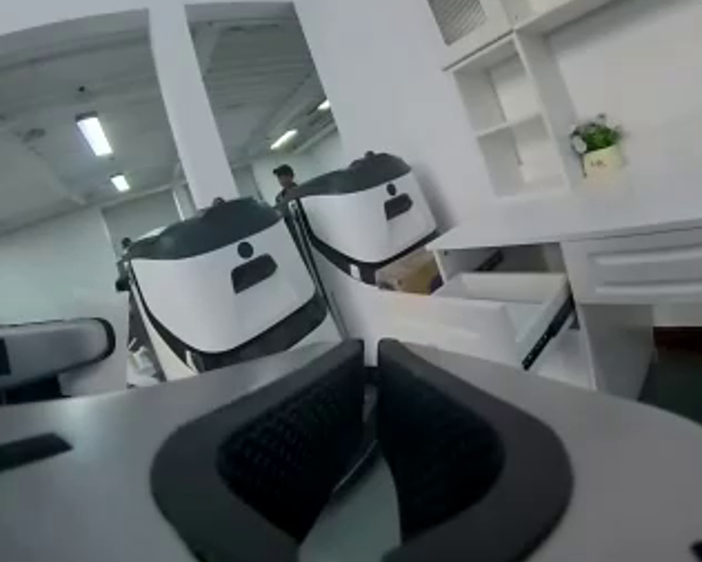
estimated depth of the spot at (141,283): 3.4 ft
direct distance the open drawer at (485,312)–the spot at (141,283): 3.3 ft
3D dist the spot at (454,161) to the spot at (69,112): 11.4 ft
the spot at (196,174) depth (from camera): 5.3 ft
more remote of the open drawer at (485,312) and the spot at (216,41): the spot at (216,41)
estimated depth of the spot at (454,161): 4.6 ft
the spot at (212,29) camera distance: 6.2 ft
